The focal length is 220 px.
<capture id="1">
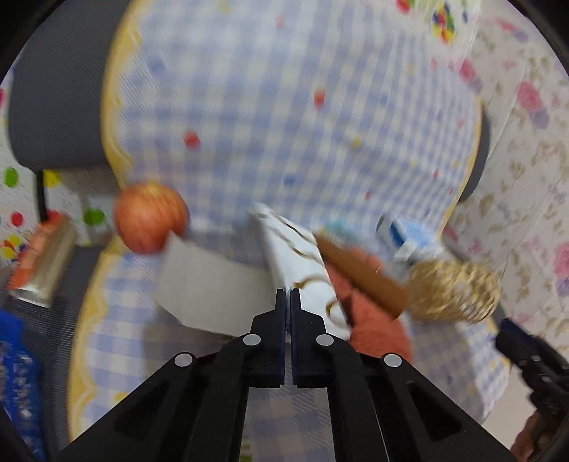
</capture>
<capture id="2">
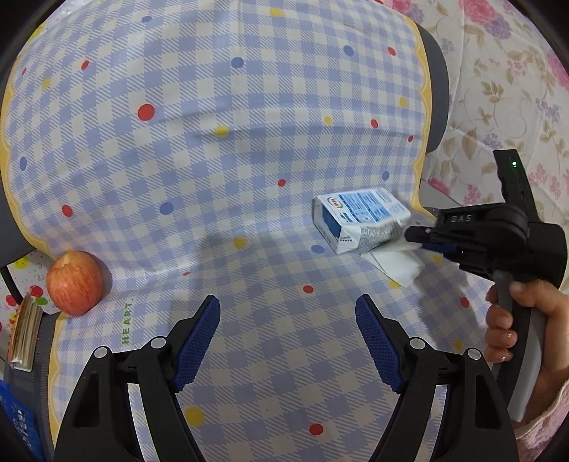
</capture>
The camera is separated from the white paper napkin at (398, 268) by twenty-three centimetres.
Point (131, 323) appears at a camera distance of sixteen centimetres.
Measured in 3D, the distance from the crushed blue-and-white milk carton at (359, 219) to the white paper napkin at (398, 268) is seven centimetres.
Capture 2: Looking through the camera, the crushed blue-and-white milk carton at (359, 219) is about twenty-four centimetres away.
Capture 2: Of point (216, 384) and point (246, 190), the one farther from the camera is point (246, 190).
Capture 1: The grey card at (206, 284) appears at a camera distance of fourteen centimetres.
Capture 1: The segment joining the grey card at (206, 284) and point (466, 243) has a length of seventy-four centimetres.
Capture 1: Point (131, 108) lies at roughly thirteen centimetres from the camera.
